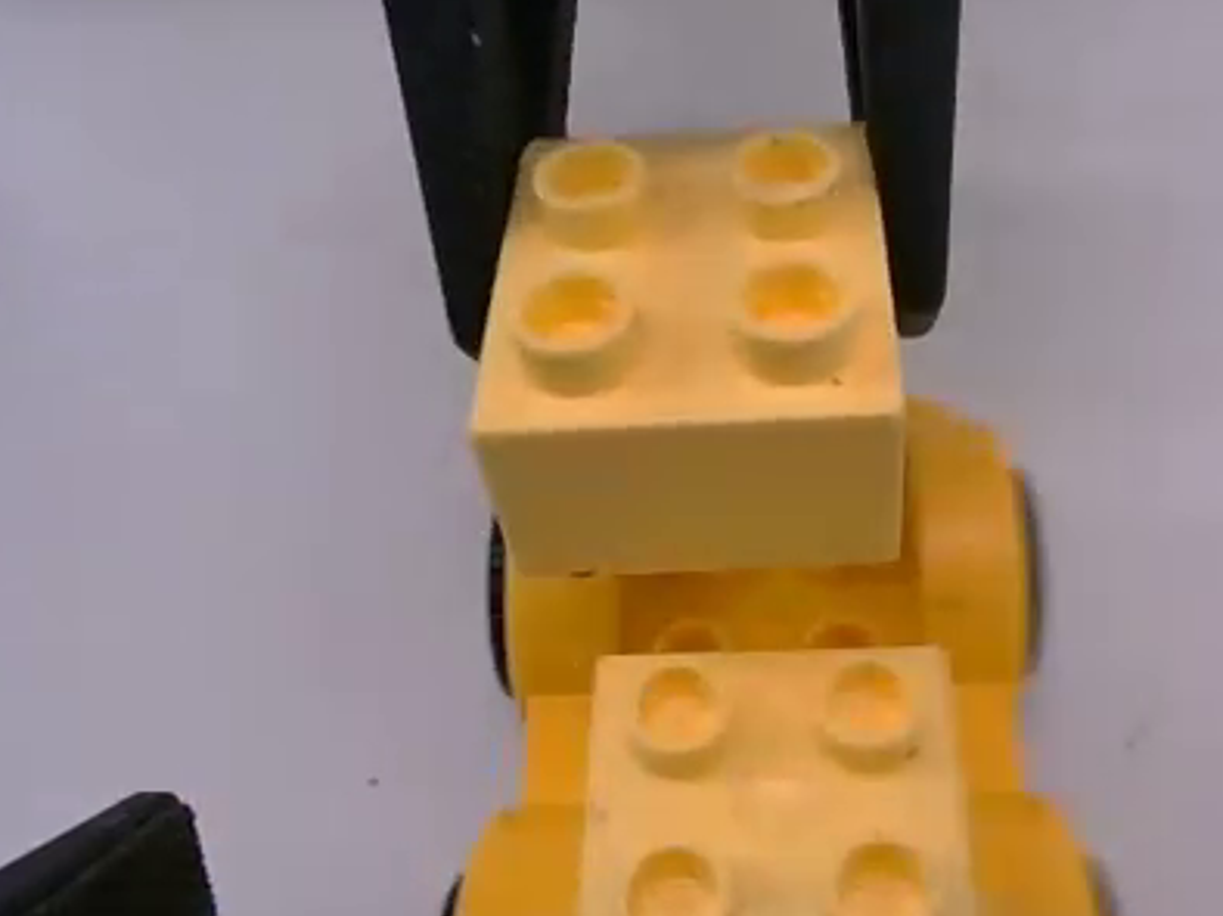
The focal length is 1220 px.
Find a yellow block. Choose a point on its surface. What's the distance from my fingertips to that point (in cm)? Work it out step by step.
Where the fingertips would meet: pixel (788, 855), depth ~ 9.5 cm
Yellow block: pixel (690, 492), depth ~ 9.4 cm
Forward = object depth - fingertip depth = 9.4 - 9.5 = -0.1 cm
Right of the fingertips ~ -0.8 cm
Down from the fingertips ~ -2.8 cm
Straight-line distance = sqrt(forward**2 + right**2 + down**2) = sqrt((-0.1)**2 + (-0.8)**2 + (-2.8)**2) = 2.9 cm
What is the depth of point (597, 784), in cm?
10.3
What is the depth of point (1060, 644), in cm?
15.6
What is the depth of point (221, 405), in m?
0.185
